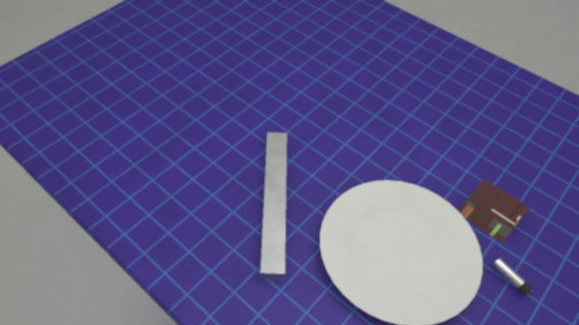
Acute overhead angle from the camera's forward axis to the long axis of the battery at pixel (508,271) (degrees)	42°
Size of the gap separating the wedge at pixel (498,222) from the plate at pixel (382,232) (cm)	1.8 cm
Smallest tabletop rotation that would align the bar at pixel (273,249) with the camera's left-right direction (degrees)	90°
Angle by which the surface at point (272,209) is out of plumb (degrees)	90°
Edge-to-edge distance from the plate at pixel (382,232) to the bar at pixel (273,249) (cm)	4.4 cm
